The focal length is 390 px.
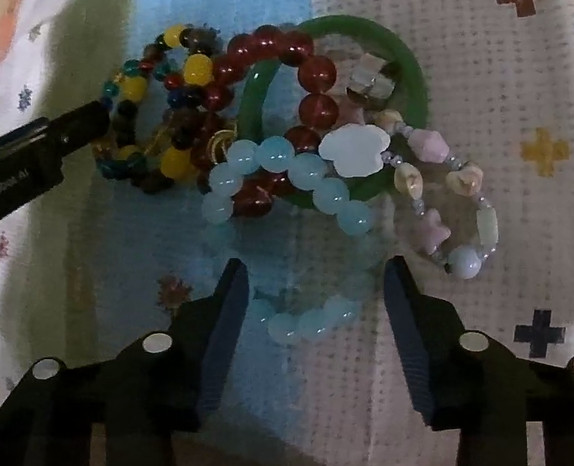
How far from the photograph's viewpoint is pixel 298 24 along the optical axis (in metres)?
0.14

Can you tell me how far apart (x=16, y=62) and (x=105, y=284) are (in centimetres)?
23.8

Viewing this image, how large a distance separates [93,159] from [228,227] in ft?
0.33

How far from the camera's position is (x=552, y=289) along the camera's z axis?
99 mm

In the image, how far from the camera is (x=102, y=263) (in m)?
0.19

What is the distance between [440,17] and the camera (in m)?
0.11

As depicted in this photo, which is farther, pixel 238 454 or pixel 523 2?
pixel 238 454

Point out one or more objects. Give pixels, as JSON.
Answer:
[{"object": "pale blue bead bracelet", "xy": [304, 323]}]

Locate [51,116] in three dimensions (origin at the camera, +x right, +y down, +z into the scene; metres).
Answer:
(-0.163, -0.073, 0.223)

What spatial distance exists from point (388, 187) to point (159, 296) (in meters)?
0.11

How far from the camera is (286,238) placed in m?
0.14

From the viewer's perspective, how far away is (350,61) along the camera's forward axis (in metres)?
0.13

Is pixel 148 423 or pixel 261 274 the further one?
pixel 261 274

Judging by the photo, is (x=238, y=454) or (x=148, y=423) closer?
(x=148, y=423)

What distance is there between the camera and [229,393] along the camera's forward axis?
15.3 centimetres

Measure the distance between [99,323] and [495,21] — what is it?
22.6 centimetres

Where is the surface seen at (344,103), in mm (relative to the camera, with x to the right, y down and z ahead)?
(20, -45, 129)

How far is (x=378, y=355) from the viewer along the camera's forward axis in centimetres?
12.5
